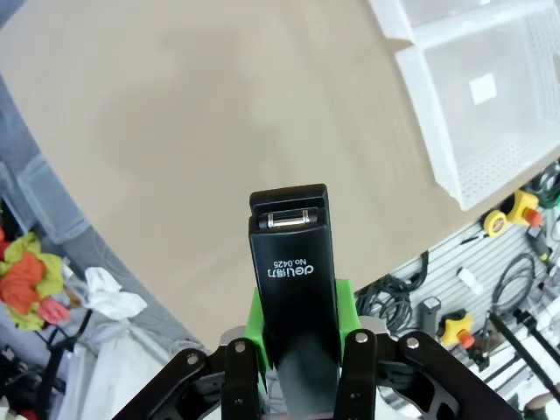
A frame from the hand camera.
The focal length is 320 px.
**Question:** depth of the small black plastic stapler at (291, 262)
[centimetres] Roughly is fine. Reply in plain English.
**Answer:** The distance from the camera to the small black plastic stapler at (291, 262) is 11 centimetres.

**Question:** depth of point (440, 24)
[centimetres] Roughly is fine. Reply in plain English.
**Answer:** The distance from the camera to point (440, 24) is 32 centimetres.

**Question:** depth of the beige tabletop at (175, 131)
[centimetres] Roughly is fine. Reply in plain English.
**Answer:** The distance from the camera to the beige tabletop at (175, 131) is 34 centimetres.

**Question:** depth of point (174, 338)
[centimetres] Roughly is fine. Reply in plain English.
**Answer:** The distance from the camera to point (174, 338) is 156 centimetres.

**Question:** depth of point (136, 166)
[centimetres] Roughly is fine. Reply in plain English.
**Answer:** The distance from the camera to point (136, 166) is 35 centimetres.

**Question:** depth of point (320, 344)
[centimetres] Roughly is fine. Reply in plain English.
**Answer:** The distance from the camera to point (320, 344) is 12 centimetres.

